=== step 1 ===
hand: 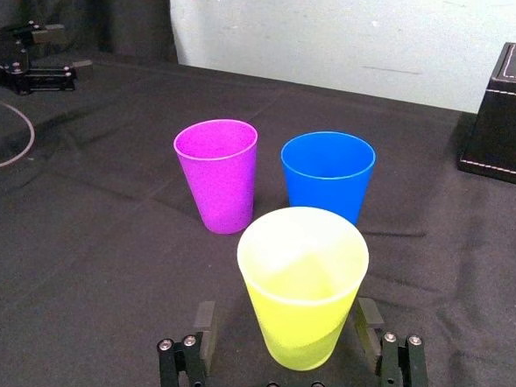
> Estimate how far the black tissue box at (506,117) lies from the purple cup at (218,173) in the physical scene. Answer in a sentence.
A string stretched from the purple cup at (218,173) to the black tissue box at (506,117) would measure 261 millimetres.
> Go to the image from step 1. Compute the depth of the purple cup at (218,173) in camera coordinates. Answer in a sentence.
The camera depth at the purple cup at (218,173) is 248 millimetres.
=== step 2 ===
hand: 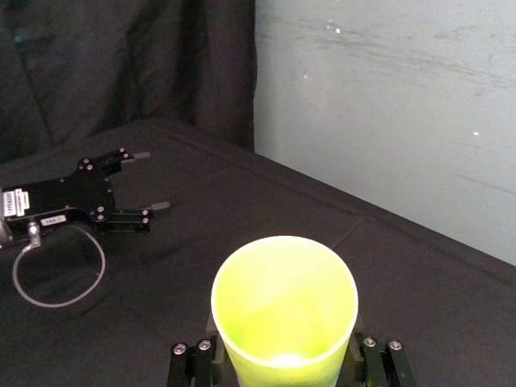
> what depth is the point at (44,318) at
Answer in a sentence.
In camera coordinates, the point at (44,318) has a depth of 390 millimetres.
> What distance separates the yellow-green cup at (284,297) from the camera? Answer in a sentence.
The picture puts the yellow-green cup at (284,297) at a depth of 179 millimetres.
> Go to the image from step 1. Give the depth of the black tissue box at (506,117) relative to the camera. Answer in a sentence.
Measured from the camera, the black tissue box at (506,117) is 301 millimetres away.
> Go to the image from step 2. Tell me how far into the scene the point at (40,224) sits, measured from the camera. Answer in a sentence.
In camera coordinates, the point at (40,224) has a depth of 349 millimetres.
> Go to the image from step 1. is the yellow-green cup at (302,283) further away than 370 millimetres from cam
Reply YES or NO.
NO
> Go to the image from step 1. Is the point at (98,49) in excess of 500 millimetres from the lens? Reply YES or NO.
YES
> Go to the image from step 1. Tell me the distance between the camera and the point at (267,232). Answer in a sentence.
The estimated depth of the point at (267,232) from the camera is 188 millimetres.
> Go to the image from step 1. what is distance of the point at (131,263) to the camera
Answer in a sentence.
Along the camera's viewing axis, the point at (131,263) is 278 millimetres out.
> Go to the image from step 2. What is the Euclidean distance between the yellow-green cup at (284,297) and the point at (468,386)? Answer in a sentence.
The real-world distance between the yellow-green cup at (284,297) and the point at (468,386) is approximately 250 millimetres.
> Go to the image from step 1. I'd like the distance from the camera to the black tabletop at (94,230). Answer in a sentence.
The z-distance from the camera to the black tabletop at (94,230) is 312 millimetres.
